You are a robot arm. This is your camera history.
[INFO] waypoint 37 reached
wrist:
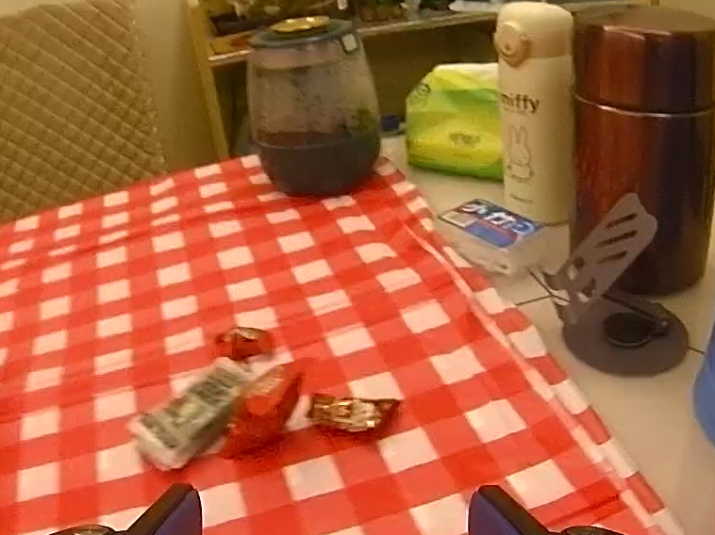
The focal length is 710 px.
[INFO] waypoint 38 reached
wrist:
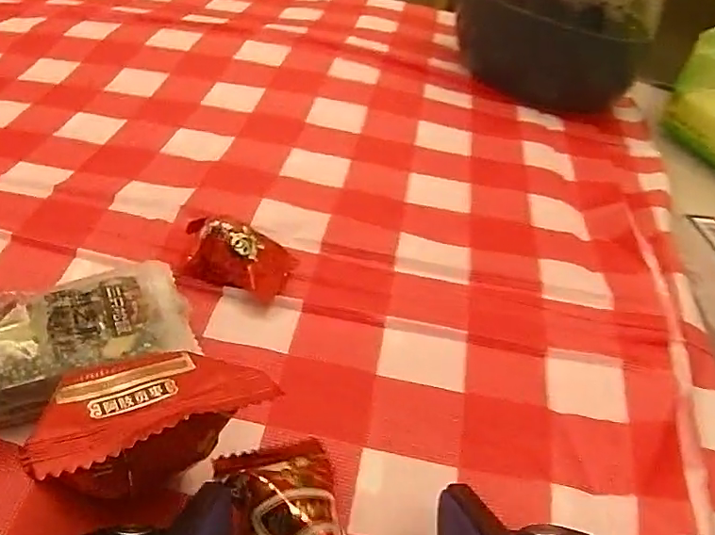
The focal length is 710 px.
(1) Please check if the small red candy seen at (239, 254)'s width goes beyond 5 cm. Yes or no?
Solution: No
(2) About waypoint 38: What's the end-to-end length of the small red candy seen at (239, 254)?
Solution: 3.7 cm
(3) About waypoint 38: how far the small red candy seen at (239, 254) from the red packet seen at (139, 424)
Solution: 10.6 cm
